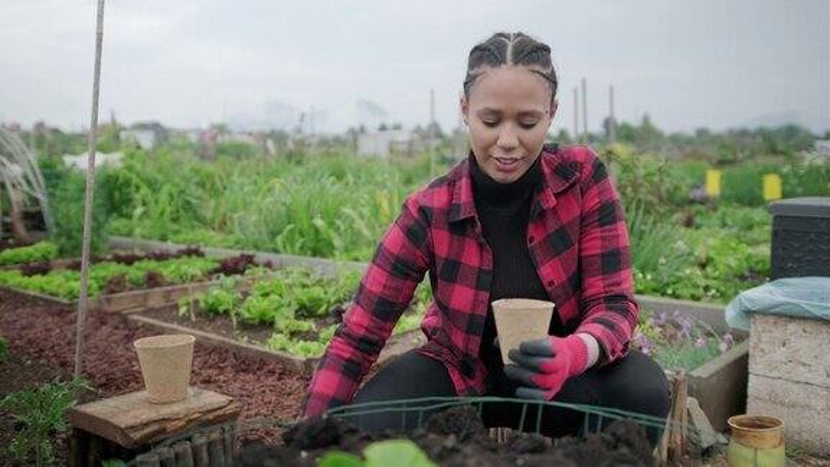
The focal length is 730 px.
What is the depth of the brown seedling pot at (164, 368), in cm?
202.5
